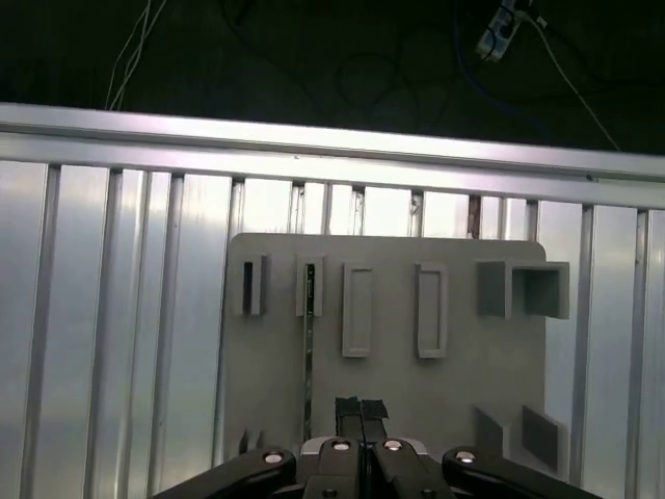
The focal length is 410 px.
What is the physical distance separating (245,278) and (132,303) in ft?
0.279

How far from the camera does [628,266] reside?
0.282m

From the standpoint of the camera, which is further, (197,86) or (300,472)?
(197,86)

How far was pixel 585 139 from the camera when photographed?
114.5 cm

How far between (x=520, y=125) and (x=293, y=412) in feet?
3.706

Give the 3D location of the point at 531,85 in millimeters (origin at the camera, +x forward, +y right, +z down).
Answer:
(1139, 561, -475)

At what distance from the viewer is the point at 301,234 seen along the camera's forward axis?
26.6 cm

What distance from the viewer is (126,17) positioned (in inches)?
43.49

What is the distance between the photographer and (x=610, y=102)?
1.152m

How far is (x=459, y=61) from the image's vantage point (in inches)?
44.45

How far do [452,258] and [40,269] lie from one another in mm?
269

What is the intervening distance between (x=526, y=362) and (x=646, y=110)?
4.169ft

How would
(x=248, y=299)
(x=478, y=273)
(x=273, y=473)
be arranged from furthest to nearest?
(x=478, y=273)
(x=248, y=299)
(x=273, y=473)

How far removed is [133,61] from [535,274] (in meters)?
1.197

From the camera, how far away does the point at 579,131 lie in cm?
114.4

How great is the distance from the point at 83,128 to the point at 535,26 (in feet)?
4.180

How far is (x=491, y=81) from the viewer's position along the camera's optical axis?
1133 millimetres

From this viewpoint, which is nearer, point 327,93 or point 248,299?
point 248,299

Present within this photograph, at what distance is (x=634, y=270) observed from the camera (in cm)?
28.2

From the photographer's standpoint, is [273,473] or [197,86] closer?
[273,473]

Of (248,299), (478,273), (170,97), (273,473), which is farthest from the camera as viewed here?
(170,97)

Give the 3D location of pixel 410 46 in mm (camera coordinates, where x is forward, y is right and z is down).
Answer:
(1124, 220, -575)

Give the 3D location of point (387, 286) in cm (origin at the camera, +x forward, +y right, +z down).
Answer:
(26.5, 3.6, 2.0)
